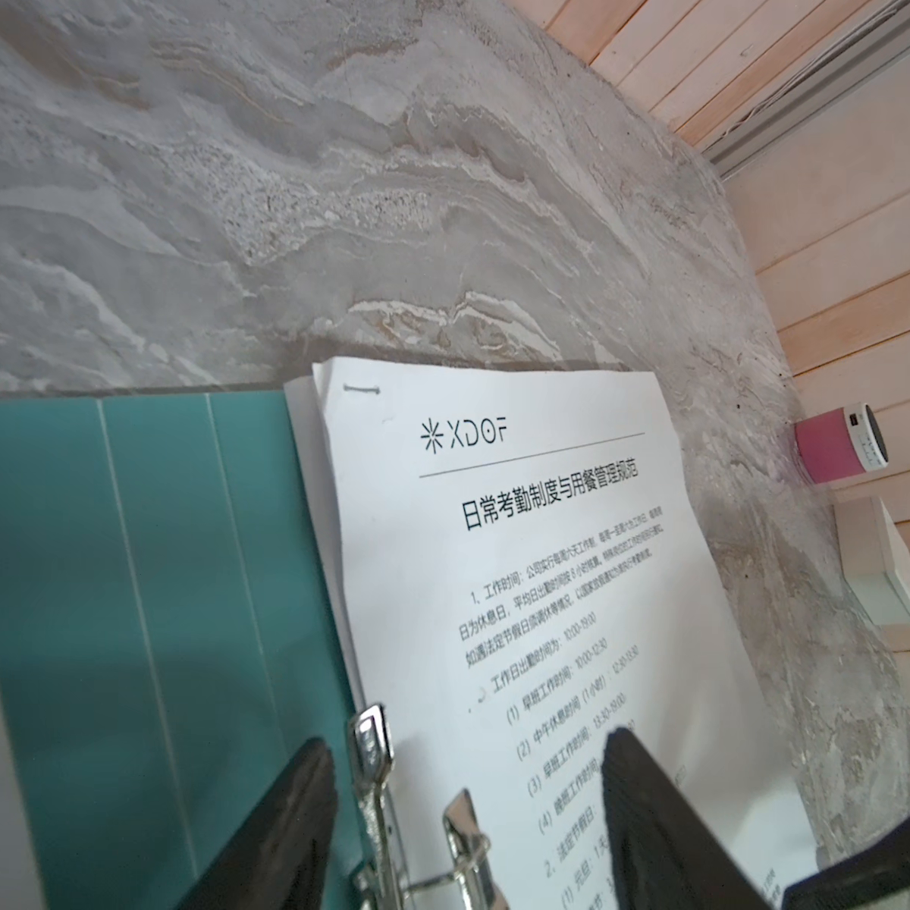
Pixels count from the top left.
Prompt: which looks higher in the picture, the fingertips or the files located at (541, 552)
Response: the files located at (541, 552)

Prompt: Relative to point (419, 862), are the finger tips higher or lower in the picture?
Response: higher

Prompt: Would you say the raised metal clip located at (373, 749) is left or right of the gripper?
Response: left

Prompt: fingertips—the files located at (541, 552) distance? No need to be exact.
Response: 9 cm

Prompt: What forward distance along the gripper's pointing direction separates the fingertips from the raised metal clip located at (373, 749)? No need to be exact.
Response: 1 cm

